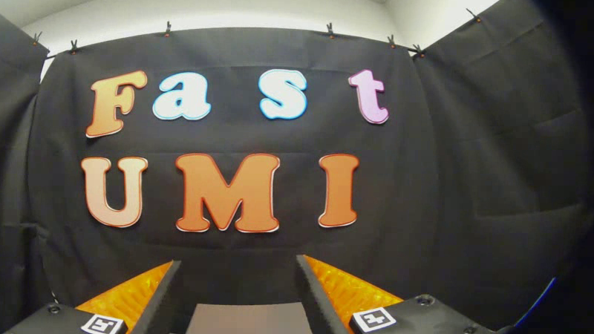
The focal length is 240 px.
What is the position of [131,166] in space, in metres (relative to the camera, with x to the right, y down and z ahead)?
(-0.452, 0.002, 0.549)

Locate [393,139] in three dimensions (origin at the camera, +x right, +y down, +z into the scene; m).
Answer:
(0.338, -0.103, 0.768)

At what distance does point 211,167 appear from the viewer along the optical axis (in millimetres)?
602

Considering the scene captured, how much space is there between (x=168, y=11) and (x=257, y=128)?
77.0 centimetres

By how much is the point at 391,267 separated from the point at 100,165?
40.35 inches

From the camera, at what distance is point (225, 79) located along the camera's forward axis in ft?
2.129

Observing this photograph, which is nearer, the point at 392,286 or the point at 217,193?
the point at 217,193

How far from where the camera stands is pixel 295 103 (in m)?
0.688

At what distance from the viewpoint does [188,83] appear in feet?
2.031

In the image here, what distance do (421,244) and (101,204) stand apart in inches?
43.01

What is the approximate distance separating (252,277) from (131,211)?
0.408 metres

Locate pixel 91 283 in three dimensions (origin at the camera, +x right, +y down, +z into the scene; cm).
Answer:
(-63.3, 47.1, 46.9)

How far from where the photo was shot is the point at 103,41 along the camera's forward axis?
22.07 inches

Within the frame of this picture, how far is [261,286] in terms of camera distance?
610mm

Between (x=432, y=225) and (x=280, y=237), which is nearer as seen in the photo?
(x=280, y=237)

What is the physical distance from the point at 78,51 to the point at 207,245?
3.227ft

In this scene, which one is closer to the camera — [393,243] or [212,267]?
[212,267]

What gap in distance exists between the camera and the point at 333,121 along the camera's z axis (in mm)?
709

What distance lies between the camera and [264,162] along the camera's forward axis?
638mm

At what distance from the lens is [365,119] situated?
2.446ft

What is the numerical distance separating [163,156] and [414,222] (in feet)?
2.800
